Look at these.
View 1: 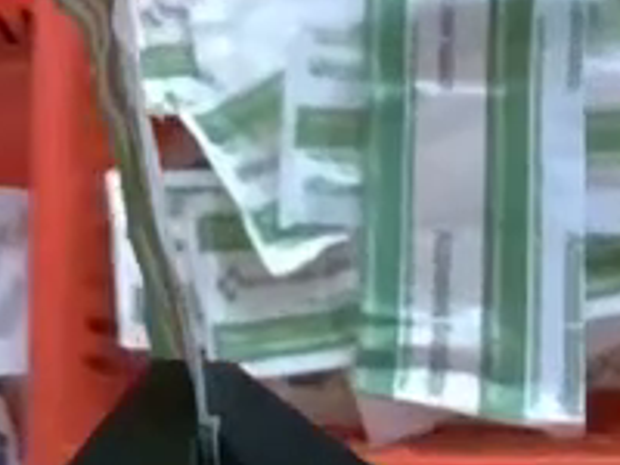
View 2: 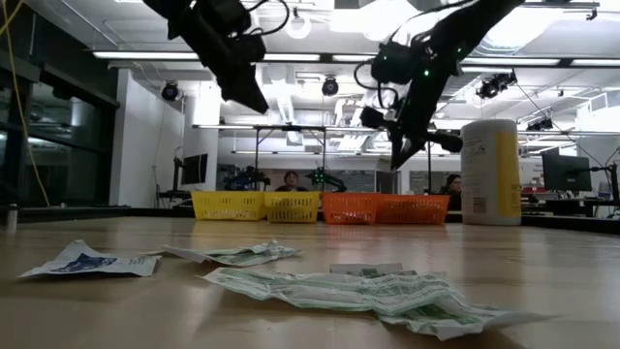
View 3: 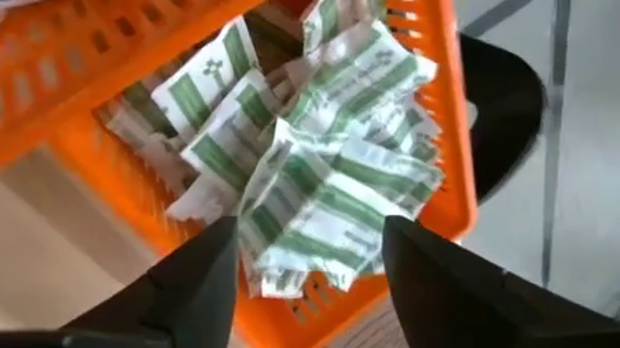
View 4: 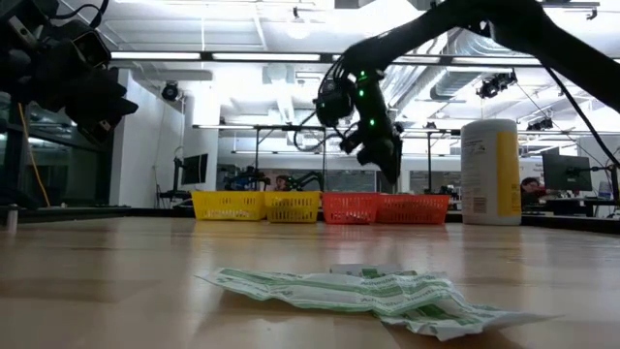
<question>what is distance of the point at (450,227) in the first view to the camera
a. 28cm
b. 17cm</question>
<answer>b</answer>
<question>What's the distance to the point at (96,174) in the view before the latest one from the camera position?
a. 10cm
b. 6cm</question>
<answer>a</answer>
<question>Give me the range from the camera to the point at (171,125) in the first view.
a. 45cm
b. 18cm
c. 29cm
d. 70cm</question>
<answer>b</answer>
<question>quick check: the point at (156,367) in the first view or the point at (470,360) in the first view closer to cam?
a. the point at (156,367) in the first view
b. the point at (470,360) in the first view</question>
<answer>a</answer>
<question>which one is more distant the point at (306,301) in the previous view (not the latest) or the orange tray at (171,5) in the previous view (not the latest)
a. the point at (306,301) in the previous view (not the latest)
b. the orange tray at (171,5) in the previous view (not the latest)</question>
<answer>a</answer>
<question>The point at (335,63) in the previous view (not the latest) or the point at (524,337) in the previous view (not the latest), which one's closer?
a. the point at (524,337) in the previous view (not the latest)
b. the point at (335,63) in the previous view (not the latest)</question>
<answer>a</answer>
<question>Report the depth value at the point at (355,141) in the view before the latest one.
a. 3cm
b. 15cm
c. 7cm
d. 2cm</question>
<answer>b</answer>
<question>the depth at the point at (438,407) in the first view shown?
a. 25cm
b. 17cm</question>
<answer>b</answer>
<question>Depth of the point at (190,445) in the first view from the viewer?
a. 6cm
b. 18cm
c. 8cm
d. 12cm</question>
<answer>c</answer>
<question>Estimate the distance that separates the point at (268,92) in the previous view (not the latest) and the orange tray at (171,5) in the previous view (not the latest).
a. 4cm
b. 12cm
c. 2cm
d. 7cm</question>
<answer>a</answer>
